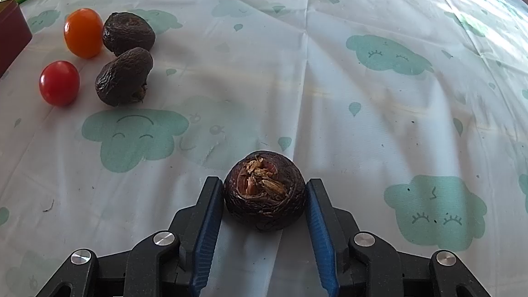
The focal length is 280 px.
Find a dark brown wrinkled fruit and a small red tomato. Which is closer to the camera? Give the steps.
Dark brown wrinkled fruit: at (265, 195), depth: about 10.7 cm
Small red tomato: at (60, 83), depth: about 14.6 cm
Compare the depths: 10.7 < 14.6
Closer to the camera: dark brown wrinkled fruit
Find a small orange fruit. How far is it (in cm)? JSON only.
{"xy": [83, 31], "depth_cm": 17.2}
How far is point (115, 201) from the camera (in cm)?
12.2
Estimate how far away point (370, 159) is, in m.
0.14
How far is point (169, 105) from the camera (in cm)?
16.2
